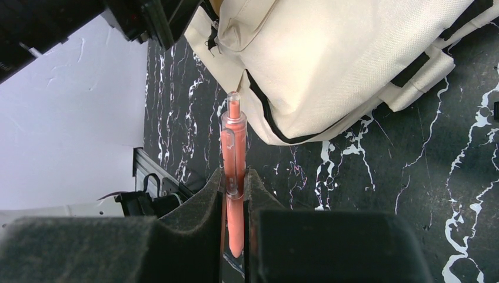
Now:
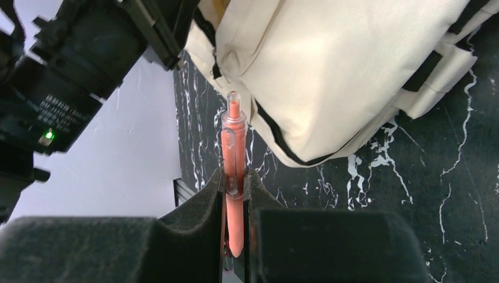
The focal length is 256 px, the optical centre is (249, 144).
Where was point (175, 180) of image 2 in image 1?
[136, 149]
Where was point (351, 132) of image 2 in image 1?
[338, 116]
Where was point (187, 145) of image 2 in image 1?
[154, 114]
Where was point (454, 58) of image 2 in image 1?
[438, 62]
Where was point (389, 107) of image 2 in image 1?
[375, 98]
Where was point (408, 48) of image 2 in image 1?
[406, 43]
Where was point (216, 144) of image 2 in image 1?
[187, 116]
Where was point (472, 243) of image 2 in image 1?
[418, 228]
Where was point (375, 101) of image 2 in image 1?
[366, 88]
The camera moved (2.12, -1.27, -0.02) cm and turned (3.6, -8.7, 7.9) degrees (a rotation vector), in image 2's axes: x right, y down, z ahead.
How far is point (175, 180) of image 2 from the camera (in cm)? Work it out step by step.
Match in image 1: (136, 149)
Lens distortion: small
With the camera's turn undone = (136, 149) rotated by (-3.6, 8.7, -7.9) degrees = (182, 177)
Disparity in x = 182 - 175 = 7 px, too small to triangulate
Depth by eye ≈ 82.6 cm
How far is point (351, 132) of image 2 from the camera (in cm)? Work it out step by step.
Match in image 1: (338, 116)
Lens distortion: small
With the camera's turn undone = (338, 116) rotated by (-3.6, 8.7, -7.9) degrees = (379, 115)
Disparity in x = 379 - 351 = 28 px
Pixels from centre = 379 - 249 = 130 px
Depth = (focal length × move right - pixels from centre × move ahead) / disparity = (256 × 2.12 - 130 × (-0.02)) / 28 = (542.72 - (-2.6)) / 28 = 545.32 / 28 = 19.5 cm
